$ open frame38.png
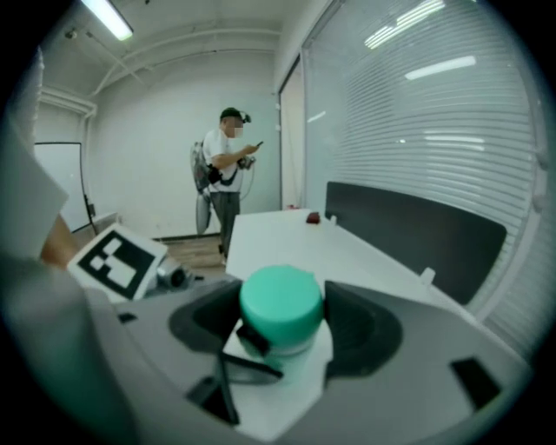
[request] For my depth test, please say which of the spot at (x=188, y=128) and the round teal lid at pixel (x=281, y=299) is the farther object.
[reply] the spot at (x=188, y=128)
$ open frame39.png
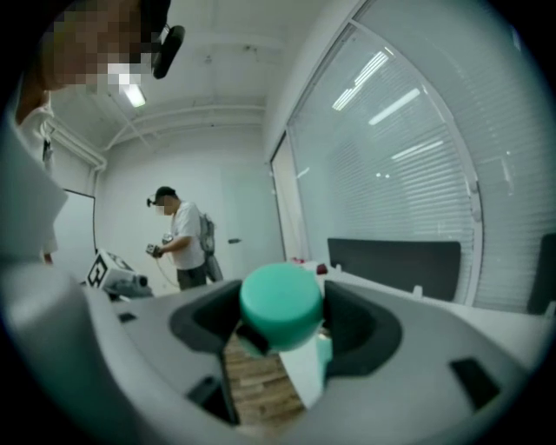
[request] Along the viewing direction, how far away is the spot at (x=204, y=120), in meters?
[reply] 2.02 meters
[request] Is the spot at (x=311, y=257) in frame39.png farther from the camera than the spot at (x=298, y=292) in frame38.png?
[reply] yep
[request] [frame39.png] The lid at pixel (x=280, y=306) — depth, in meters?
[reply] 0.07 meters
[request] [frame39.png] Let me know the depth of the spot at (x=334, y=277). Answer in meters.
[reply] 0.80 meters
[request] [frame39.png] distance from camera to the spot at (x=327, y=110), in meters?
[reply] 0.78 meters
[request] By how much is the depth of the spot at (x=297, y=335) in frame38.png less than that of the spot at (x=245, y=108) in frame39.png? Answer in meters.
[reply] 2.01 meters
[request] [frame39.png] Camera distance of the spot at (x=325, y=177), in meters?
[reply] 0.97 meters
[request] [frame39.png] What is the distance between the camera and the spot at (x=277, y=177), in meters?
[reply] 2.37 meters
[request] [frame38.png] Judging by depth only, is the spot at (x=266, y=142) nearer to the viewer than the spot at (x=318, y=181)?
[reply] nope
